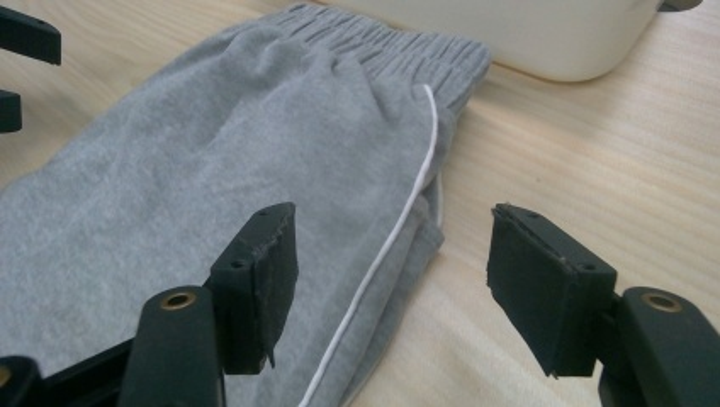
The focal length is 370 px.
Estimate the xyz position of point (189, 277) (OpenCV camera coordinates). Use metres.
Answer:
(-0.076, 0.033, 0.165)

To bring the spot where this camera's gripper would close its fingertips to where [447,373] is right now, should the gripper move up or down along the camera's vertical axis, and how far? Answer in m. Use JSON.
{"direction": "down", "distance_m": 0.059}

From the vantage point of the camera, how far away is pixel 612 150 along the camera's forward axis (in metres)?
0.187

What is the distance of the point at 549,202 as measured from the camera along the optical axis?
0.575ft

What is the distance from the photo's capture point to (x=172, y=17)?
1.043 ft

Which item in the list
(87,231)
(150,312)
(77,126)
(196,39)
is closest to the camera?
(150,312)

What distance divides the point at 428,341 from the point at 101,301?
5.65 inches

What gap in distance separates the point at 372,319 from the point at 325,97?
0.111 meters

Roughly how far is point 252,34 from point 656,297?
8.53 inches

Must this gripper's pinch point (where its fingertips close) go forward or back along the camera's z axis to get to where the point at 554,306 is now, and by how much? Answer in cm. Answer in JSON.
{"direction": "back", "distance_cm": 4.0}

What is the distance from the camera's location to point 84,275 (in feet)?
0.556

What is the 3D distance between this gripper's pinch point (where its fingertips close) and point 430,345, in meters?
0.064

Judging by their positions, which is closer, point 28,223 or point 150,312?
point 150,312

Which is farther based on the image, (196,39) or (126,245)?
(196,39)

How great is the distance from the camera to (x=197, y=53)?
0.723ft

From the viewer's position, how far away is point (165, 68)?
0.221 metres

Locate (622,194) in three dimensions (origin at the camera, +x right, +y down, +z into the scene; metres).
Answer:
(0.124, -0.004, 0.173)

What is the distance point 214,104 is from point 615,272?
8.10 inches

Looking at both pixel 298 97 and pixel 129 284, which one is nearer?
pixel 129 284

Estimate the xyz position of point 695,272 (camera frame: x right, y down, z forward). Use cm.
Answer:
(13.7, 2.8, 15.0)

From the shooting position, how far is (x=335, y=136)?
178mm

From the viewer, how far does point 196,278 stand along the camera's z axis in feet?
0.535

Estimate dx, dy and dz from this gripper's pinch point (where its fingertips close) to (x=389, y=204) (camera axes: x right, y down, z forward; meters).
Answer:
(0.004, -0.006, 0.046)

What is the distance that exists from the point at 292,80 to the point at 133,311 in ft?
0.451

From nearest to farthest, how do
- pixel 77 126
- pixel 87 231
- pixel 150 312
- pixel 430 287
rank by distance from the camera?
pixel 150 312
pixel 430 287
pixel 87 231
pixel 77 126

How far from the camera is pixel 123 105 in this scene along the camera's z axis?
8.59 inches

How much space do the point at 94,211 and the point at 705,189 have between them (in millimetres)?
297
